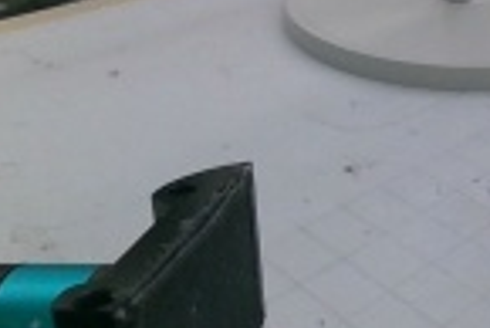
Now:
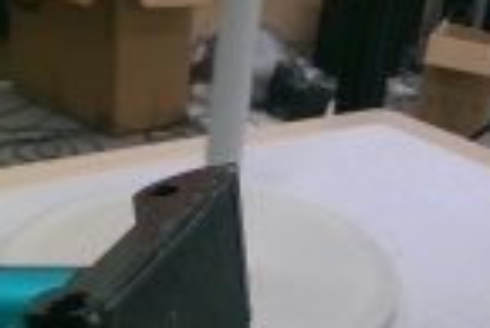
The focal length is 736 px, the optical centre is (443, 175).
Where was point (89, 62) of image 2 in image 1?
out of view
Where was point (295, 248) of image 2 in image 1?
out of view
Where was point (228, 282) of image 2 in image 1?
on the gripper
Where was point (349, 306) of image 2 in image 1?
out of view
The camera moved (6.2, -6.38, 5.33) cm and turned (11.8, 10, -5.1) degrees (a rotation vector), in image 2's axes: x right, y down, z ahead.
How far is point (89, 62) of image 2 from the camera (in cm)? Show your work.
Same point in image 1: out of view, so can't triangulate
Estimated depth ≈ 219.3 cm
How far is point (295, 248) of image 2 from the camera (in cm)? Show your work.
Same point in image 1: out of view, so can't triangulate
Estimated depth ≈ 43.3 cm
